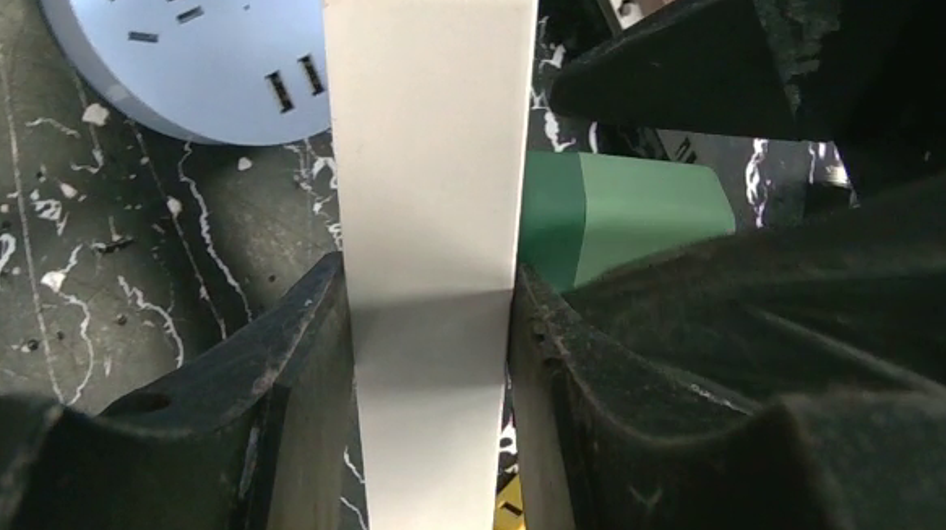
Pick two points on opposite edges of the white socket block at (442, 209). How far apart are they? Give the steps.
Real size ≈ 2.9 cm
Edges: (339, 206), (517, 212)
Size in the image = √((517 − 339)² + (212 − 206)²) = 178 px
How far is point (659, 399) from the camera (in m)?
0.074
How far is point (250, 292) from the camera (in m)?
0.241
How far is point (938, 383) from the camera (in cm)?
11.5
